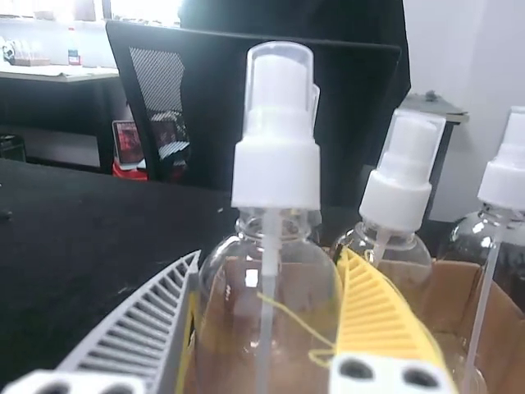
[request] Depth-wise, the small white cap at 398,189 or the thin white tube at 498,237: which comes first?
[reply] the small white cap
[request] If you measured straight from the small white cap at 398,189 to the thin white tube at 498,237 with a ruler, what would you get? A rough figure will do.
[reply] about 6 centimeters
